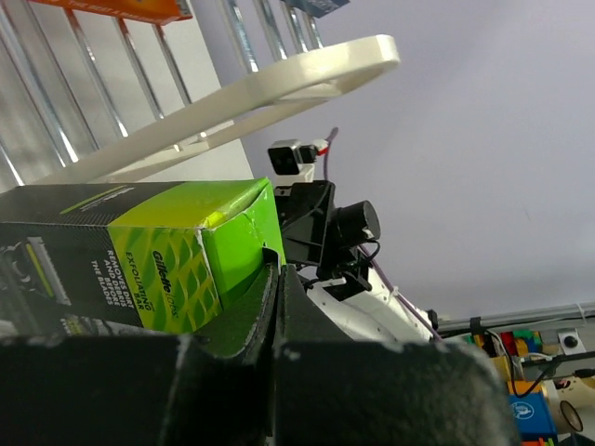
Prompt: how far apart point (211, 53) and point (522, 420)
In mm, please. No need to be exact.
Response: Around 3035mm.

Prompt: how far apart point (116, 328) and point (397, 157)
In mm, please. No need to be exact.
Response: Around 776mm.

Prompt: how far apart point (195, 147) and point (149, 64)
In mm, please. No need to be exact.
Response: Around 367mm.

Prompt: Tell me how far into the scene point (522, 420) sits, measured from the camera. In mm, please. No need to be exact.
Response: Around 2550mm.

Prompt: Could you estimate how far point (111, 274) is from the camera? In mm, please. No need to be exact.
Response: Around 135mm.

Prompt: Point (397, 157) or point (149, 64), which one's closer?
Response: Point (149, 64).

